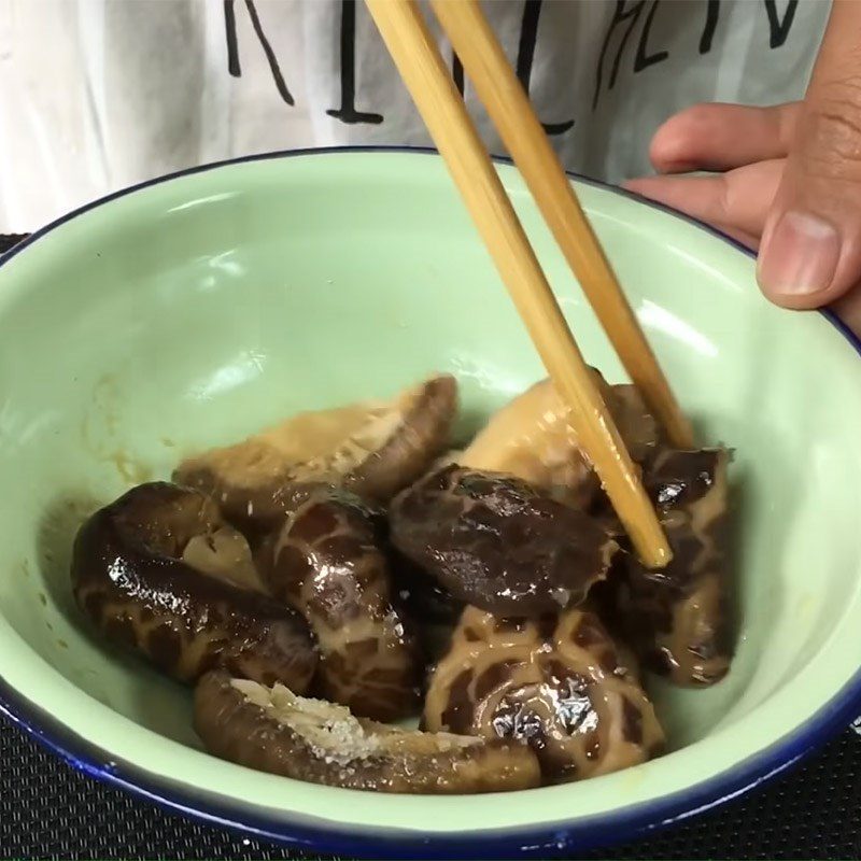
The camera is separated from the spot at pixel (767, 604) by 28.8 cm.
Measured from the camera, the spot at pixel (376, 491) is 31.1 cm away.
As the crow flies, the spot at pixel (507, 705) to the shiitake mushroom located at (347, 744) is 2.8 cm.
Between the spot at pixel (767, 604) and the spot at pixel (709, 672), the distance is 1.6 cm.
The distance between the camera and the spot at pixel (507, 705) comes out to 26.6 cm.
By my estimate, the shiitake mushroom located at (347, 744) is 25.5 cm from the camera.
